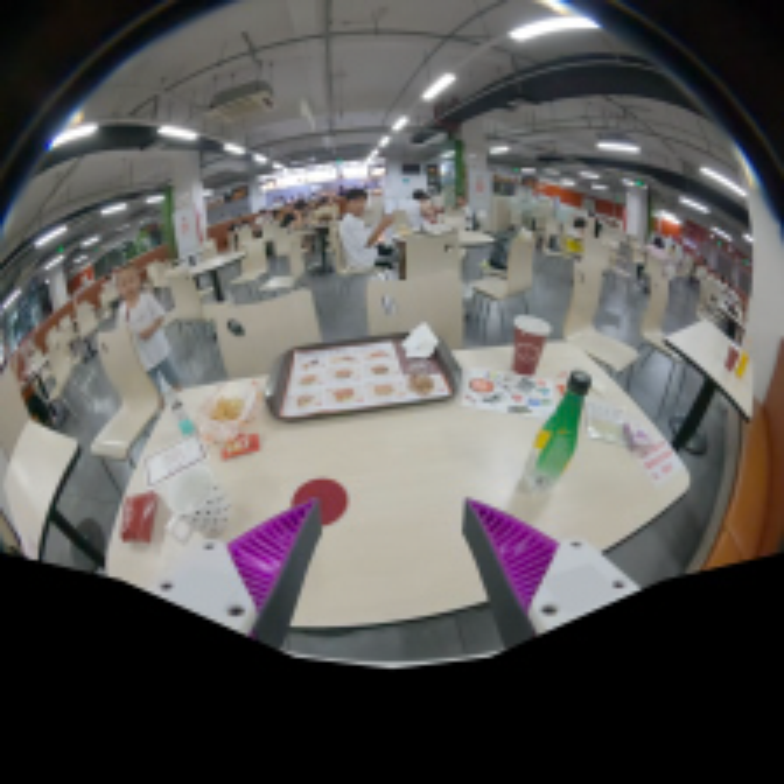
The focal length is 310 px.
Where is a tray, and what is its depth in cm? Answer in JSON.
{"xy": [278, 383], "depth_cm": 66.9}
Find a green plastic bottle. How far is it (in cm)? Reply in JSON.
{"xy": [554, 449], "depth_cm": 36.3}
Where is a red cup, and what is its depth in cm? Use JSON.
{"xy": [533, 334], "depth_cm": 61.7}
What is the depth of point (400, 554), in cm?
37.0
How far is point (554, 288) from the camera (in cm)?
351.0
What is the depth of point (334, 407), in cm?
62.1
